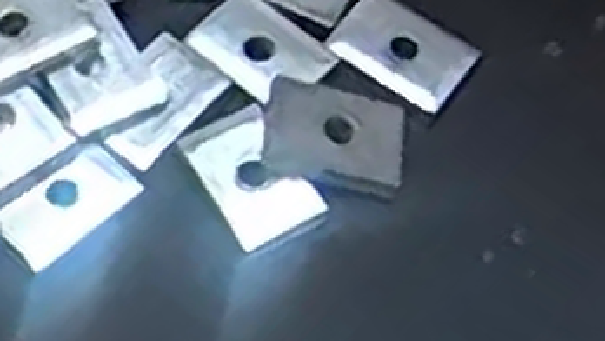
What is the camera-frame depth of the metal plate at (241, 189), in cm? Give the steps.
Edges: (217, 121), (290, 235)
Physical span across the line of sight ≈ 2.7 cm
Span in pixels = √((290 - 217)² + (235 - 121)²) = 135 px
Focal length ≈ 1310 px
Distance from the camera = focal length × physical span / span in pixels = 1310 × 2.7 / 135 = 26.2 cm
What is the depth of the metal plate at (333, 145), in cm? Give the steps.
Edges: (263, 123), (403, 148)
Physical span across the line of sight ≈ 2.9 cm
Span in pixels = √((403 - 263)² + (148 - 123)²) = 142 px
Distance from the camera = focal length × physical span / span in pixels = 1310 × 2.9 / 142 = 26.8 cm
